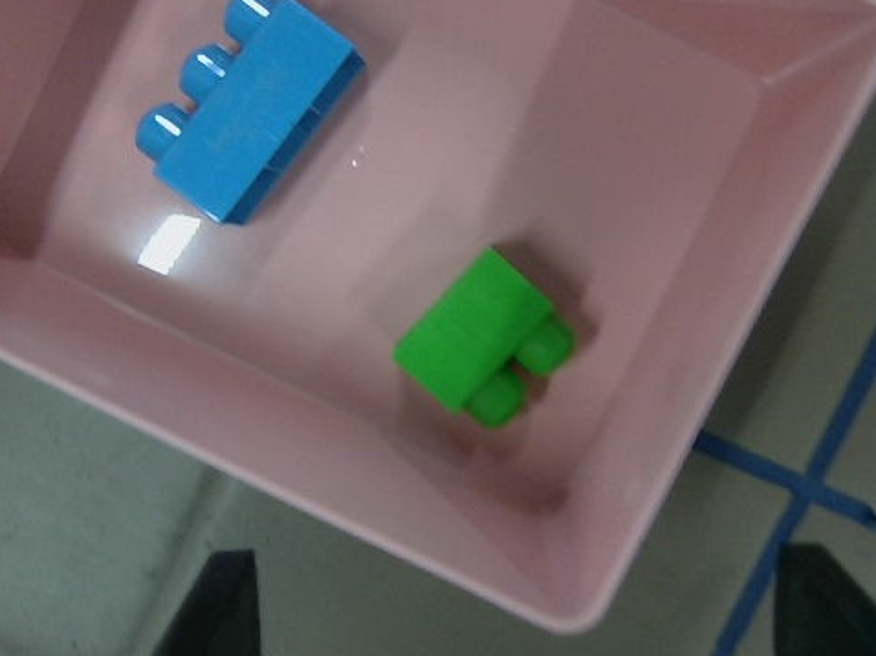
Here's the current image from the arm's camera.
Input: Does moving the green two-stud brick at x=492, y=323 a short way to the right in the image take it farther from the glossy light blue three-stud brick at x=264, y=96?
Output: yes
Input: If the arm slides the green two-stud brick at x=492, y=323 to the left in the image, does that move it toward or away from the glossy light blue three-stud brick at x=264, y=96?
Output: toward
